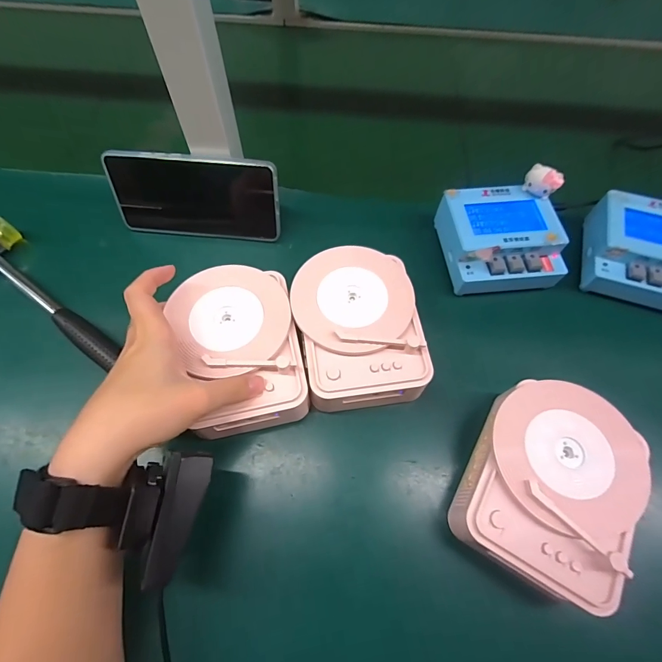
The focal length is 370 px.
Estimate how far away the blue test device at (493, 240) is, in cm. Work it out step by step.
Endpoints: (438, 240), (569, 240)
Real size: about 12.8 cm
Size in the image = 569 - 438 = 131 px
Depth = focal length * real size / size in the image = 370 * 12.8 / 131 = 36.2 cm
